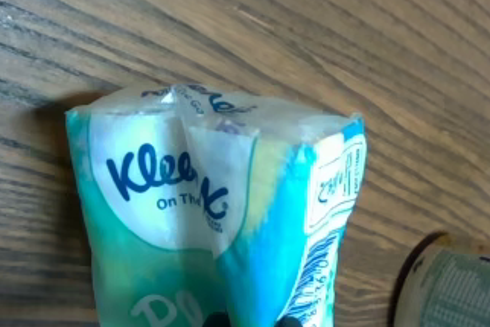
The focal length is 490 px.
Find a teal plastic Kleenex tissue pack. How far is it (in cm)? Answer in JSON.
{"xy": [218, 172], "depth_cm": 8.1}
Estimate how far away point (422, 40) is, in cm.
19.5
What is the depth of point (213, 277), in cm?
9.3
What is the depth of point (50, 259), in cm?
11.3
